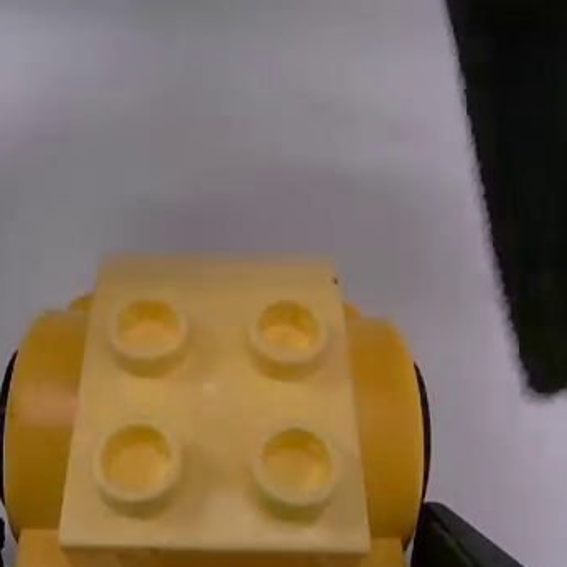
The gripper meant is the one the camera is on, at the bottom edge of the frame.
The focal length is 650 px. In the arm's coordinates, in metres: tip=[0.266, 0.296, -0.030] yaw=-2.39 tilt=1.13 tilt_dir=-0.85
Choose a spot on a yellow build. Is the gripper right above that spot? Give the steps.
Yellow build: at (213, 401)
Spot straight below the gripper: (209, 544)
Offset right in the picture ≈ 0.000 m
Offset up in the picture ≈ 0.008 m
Picture right, in the arm's axes = (cos(yaw), sin(yaw)) = (cos(-2.39), sin(-2.39)) = (-0.731, -0.683)
Picture up, in the arm's axes = (-sin(yaw), cos(yaw)) = (0.683, -0.731)
Move = offset right * picture right + offset up * picture up = 0.000 * (-0.731, -0.683) + 0.008 * (0.683, -0.731) = (0.005, -0.006) m
New position = tip + move = (0.266, 0.296) + (0.005, -0.006) = (0.271, 0.290) m
Distance to move = sqrt(0.005^2 + (-0.006)^2) = 0.008 m
Lined up (within 0.02 m)? 0.008 < 0.02, so yes
